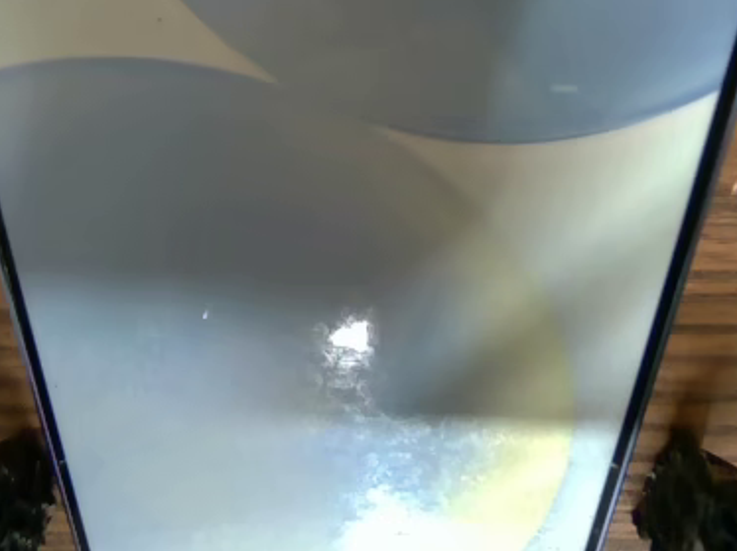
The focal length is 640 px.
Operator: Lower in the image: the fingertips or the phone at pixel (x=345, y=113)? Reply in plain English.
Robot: In the image, the fingertips appear lower than the phone at pixel (x=345, y=113).
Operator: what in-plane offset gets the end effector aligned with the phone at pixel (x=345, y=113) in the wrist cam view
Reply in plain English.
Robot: Before approaching the phone, the arm must first move 0.0cm left and 5.6cm up.
